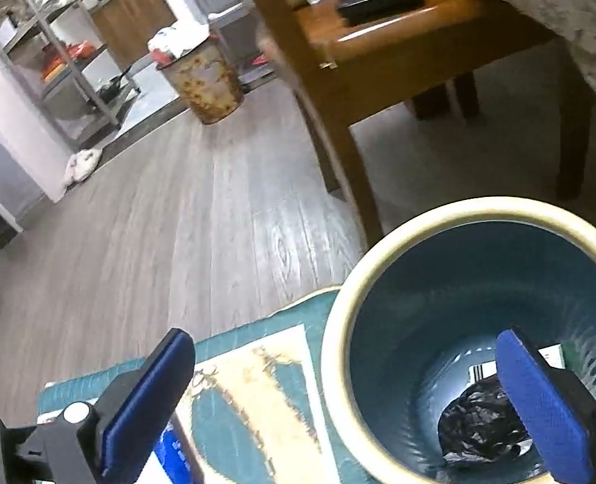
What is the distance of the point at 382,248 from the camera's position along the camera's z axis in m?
0.328

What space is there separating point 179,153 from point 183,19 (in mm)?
520

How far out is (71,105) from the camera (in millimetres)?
2028

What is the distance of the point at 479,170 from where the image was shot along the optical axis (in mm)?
664

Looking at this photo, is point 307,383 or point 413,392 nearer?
point 307,383

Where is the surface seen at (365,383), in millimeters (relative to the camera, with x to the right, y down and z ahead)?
(57, 126, 311)

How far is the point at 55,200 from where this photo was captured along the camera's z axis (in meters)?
1.730

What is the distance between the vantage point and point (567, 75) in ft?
1.184

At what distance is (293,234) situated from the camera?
0.782 meters

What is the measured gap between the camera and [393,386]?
1.245 ft

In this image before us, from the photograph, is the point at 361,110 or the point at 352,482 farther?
the point at 361,110

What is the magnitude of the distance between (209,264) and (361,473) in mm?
659

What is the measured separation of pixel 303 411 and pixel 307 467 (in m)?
0.050

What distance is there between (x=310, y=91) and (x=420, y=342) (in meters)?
0.296

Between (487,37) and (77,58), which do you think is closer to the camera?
(487,37)

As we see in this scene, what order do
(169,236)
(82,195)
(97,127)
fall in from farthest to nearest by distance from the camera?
(97,127)
(82,195)
(169,236)

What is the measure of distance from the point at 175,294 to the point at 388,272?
631mm

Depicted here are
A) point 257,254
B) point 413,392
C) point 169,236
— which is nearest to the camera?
point 413,392

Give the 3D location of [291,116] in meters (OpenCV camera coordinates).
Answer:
(-0.024, -0.383, 1.101)

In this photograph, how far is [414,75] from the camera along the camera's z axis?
32.2 centimetres

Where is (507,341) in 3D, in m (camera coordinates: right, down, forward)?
(0.059, 0.029, 0.093)

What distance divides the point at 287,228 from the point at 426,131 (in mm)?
388

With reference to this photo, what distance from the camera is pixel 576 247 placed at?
0.251 m
